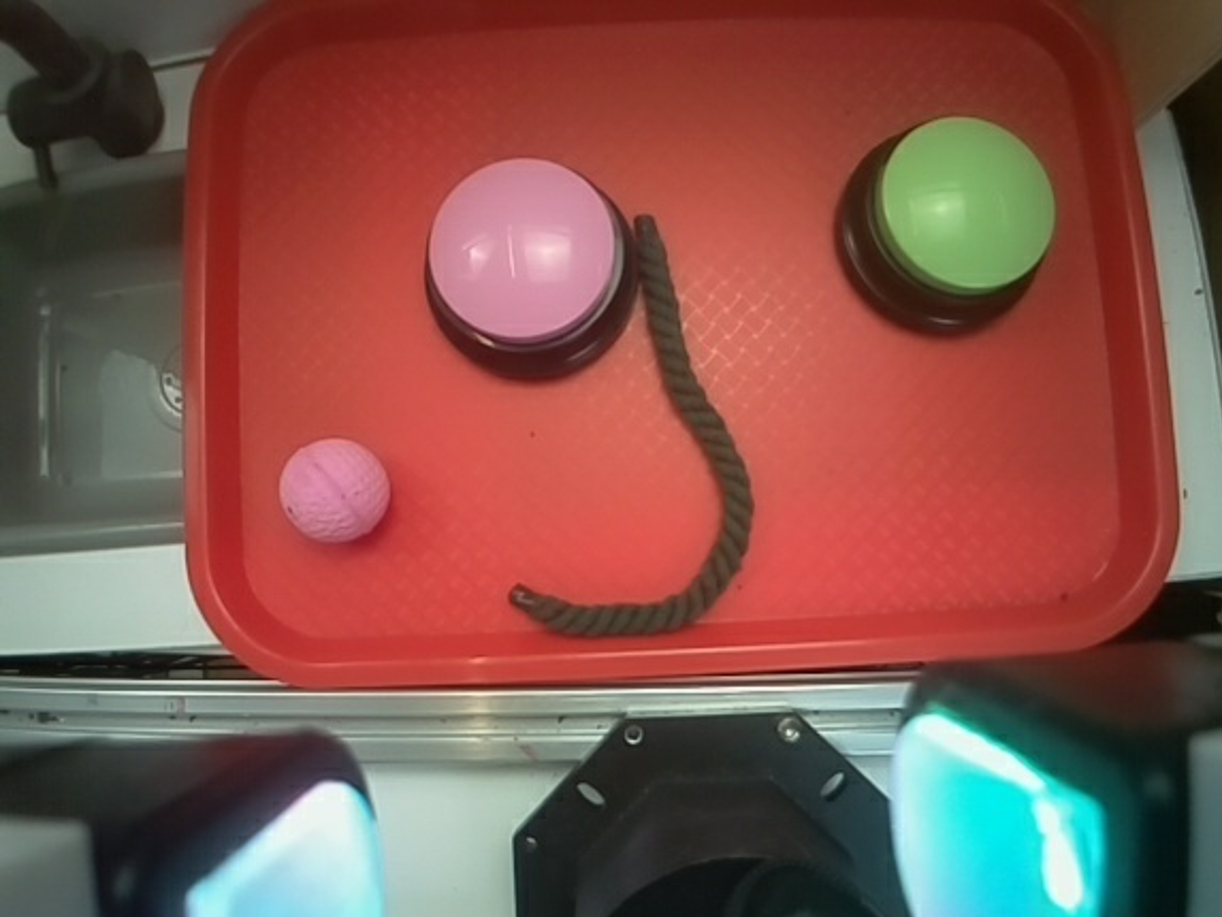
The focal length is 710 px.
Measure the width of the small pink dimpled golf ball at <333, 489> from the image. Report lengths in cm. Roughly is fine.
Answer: 4 centimeters
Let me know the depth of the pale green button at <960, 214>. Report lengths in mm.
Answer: 276 millimeters
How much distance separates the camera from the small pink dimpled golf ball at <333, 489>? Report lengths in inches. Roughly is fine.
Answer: 11 inches
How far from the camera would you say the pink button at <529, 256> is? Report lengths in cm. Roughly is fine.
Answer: 27 centimeters
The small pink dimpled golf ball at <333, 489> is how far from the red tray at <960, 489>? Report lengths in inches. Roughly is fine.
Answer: 10 inches
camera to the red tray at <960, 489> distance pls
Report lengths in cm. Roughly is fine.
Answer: 30 centimeters
